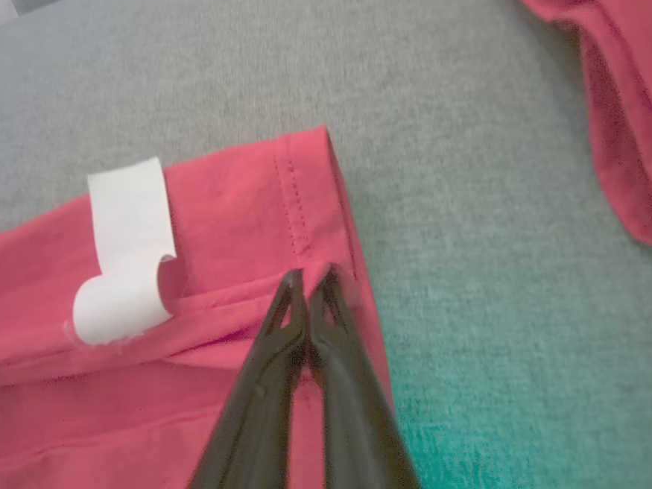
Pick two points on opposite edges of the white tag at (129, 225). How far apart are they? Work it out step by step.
Actual size ≈ 5.7 cm
Edges: (119, 339), (136, 163)
Apparent size = √((136 - 119)² + (339 - 163)²) = 177 px
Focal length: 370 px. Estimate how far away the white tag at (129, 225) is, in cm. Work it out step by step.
Distance = focal length · actual size / apparent size = 370 · 5.7 / 177 = 11.9 cm
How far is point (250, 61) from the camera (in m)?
0.165
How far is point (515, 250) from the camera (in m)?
0.113
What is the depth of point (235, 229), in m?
0.116
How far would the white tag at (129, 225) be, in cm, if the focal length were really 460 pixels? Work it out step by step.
Distance = focal length · actual size / apparent size = 460 · 5.7 / 177 = 14.8 cm
